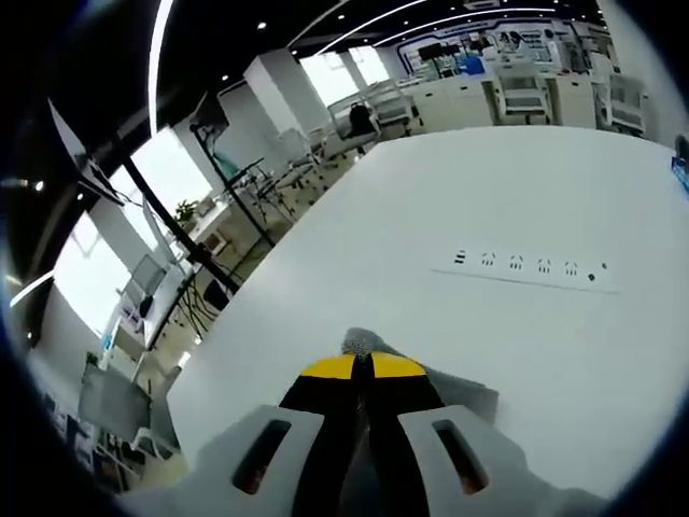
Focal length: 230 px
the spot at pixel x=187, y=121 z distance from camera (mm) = 3024
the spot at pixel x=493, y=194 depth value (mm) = 363
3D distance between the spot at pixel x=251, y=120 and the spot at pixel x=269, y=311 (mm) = 4807
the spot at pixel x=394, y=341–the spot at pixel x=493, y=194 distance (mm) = 318
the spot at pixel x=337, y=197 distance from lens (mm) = 655
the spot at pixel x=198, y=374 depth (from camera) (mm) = 367
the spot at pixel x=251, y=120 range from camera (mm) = 3764
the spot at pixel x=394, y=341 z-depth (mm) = 262
